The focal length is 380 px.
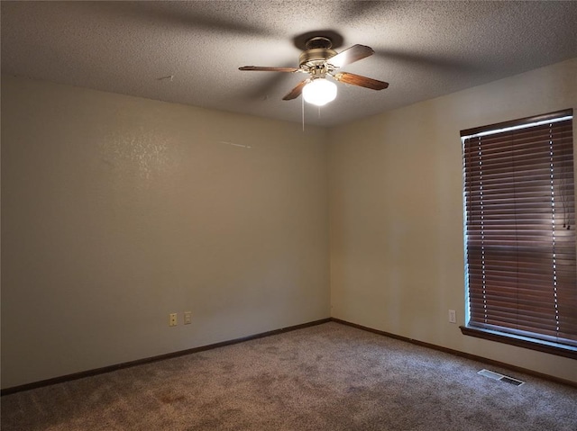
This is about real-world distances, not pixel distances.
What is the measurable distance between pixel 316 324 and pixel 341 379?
164 cm

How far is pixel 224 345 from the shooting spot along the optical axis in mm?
3891

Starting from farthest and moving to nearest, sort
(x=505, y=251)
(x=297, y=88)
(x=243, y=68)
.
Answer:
(x=505, y=251) > (x=297, y=88) > (x=243, y=68)

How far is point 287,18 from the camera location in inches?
85.8

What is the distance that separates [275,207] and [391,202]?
131 cm

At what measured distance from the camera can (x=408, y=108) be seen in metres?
3.94

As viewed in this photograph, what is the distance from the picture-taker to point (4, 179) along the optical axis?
9.48ft

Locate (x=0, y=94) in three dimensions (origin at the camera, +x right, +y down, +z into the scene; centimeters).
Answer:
(-221, -93, 289)

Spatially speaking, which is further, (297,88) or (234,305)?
(234,305)

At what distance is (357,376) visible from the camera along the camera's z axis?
10.0 ft

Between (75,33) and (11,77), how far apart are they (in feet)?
3.44

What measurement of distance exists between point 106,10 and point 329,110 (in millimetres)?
2436

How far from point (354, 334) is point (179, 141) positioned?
280 centimetres

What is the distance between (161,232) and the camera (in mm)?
3600

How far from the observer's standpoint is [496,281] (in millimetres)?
3262

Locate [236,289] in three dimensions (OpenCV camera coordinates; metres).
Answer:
(-0.56, 0.79, 4.04)

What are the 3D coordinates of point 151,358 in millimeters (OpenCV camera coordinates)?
(-1271, 1325, 3482)

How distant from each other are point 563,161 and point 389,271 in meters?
1.93

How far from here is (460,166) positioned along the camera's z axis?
3504 millimetres

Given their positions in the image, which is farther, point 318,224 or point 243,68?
point 318,224

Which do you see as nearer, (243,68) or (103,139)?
(243,68)

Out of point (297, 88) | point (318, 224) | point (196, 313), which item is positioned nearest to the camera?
point (297, 88)

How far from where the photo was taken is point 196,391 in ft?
9.27
